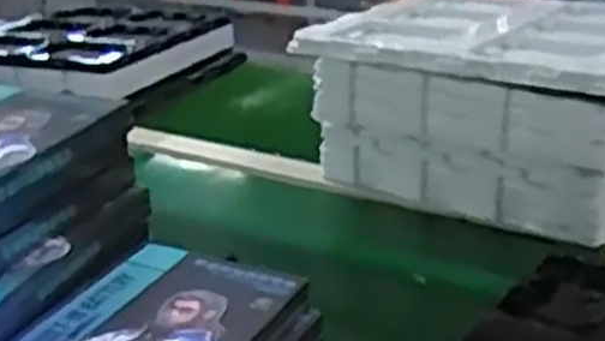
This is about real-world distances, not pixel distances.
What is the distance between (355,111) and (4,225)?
48.5 centimetres

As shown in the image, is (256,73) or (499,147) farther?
(256,73)

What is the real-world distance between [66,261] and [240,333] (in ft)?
0.335

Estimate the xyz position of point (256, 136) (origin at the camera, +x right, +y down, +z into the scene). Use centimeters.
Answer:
(-5.6, -4.2, 115.5)

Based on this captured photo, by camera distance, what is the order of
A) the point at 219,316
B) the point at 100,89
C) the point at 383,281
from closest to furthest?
1. the point at 219,316
2. the point at 383,281
3. the point at 100,89

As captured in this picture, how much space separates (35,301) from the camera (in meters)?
0.427

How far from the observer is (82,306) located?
43.1cm

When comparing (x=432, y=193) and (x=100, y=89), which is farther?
(x=100, y=89)

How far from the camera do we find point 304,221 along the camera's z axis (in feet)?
2.981

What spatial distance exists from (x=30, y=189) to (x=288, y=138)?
0.743m

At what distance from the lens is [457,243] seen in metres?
0.865

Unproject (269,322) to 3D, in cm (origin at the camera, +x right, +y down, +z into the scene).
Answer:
(-1.5, 6.7, 41.8)

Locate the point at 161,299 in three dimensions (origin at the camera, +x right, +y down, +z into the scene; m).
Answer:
(-0.065, 0.060, 0.436)

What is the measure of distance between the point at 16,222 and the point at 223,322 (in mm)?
108

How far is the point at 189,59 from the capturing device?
1260 mm

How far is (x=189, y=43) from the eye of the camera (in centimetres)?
125.9

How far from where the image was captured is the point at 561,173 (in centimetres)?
77.7

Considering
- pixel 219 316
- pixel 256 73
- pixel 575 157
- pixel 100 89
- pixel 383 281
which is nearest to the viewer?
pixel 219 316

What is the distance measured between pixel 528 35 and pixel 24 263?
55.8 cm

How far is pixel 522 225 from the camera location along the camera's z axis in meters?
0.821

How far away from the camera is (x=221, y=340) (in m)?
0.403

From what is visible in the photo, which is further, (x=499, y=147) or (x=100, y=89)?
(x=100, y=89)
